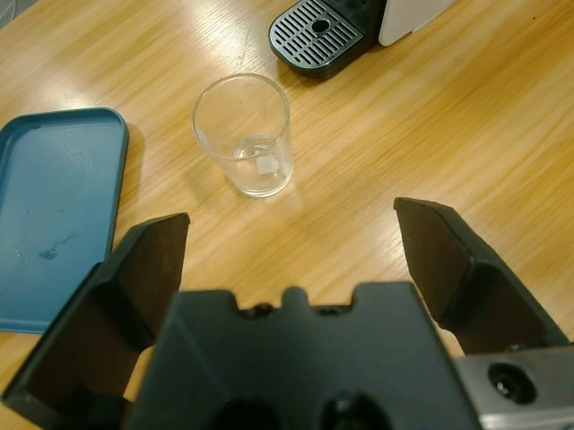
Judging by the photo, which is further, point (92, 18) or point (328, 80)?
point (92, 18)

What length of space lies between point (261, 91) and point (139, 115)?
17.6 centimetres

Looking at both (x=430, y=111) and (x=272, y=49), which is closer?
(x=430, y=111)

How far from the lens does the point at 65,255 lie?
269 millimetres

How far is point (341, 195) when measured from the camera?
0.853ft

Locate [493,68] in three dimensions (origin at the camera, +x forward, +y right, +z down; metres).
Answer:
(0.275, 0.211, -0.172)

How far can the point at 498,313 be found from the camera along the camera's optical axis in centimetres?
7.0

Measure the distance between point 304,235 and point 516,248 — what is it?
0.621 feet

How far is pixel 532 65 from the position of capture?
27.1 centimetres

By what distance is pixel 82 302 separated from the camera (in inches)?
2.58

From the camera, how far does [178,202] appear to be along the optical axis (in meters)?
0.274

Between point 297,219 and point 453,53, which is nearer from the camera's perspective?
point 297,219

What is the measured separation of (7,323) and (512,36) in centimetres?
61.1

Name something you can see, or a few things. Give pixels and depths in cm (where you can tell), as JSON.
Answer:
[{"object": "blue tray", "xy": [54, 206], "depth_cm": 28.3}, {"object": "clear tumbler", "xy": [244, 134]}]

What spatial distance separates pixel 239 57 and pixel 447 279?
0.329m

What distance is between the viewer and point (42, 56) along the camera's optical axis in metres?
0.336

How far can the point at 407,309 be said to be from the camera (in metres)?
0.052

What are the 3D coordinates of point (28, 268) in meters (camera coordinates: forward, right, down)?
(0.270, -0.274, 0.037)
